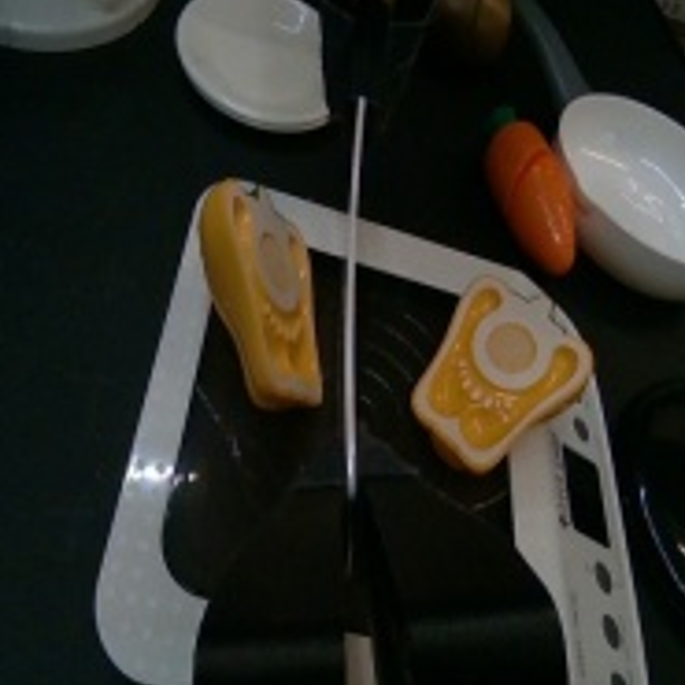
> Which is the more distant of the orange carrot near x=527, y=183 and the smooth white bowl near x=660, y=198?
The smooth white bowl.
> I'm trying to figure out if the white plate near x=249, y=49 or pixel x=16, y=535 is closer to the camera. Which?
Pixel x=16, y=535.
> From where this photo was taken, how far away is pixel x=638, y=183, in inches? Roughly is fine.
15 in.
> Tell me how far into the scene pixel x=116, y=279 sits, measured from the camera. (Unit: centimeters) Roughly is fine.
26 cm.
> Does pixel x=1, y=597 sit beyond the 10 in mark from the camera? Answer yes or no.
No.
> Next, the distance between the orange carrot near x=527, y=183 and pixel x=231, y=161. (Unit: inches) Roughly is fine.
6 in.
